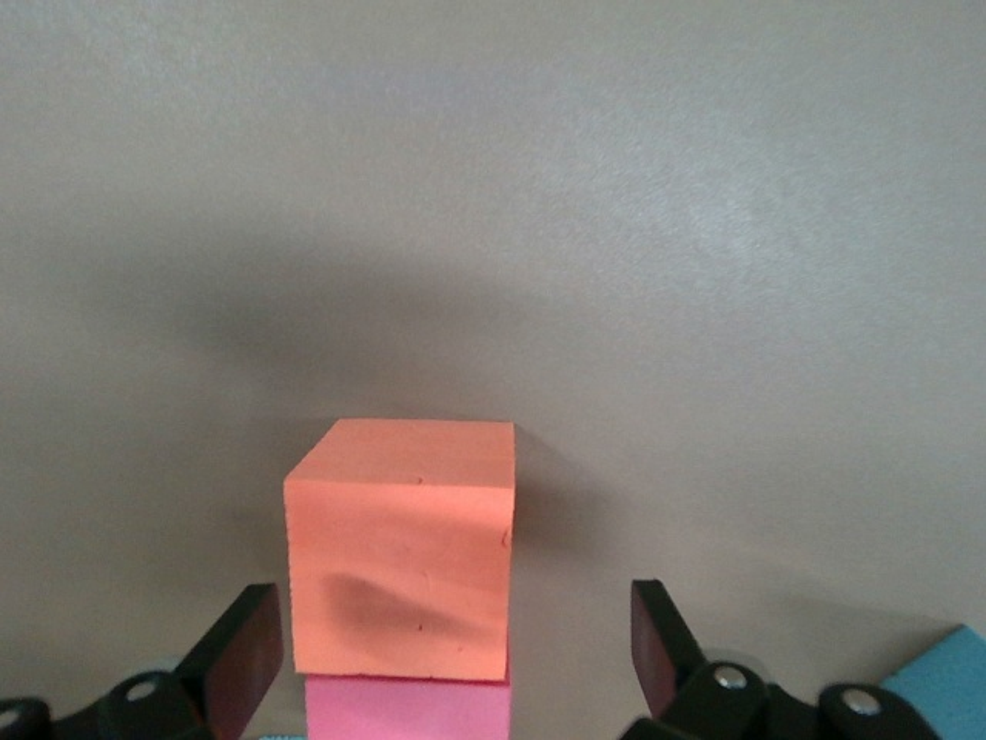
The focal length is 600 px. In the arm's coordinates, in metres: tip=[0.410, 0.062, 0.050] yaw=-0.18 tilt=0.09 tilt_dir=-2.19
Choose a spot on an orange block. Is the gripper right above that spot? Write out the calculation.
Orange block: pixel (398, 507)
Going straight down, the gripper lands at: (457, 589)
Error right in the image ≈ -0.015 m
Error up in the image ≈ 0.027 m
Image right, in the arm's axes = (cos(yaw), sin(yaw)) = (cos(-0.18), sin(-0.18)) = (0.984, -0.179)
Image up, in the arm's axes = (-sin(yaw), cos(yaw)) = (0.179, 0.984)
Move = error right · image right + error up · image up = -0.015 · (0.984, -0.179) + 0.027 · (0.179, 0.984) = (-0.010, 0.029) m
Goal = tip + move = (0.410, 0.062) + (-0.010, 0.029) = (0.400, 0.091) m
Length of the move = √((-0.010)² + 0.029²) = 0.031 m
Lined up (within 0.02 m)? 0.031 ≥ 0.02, so no
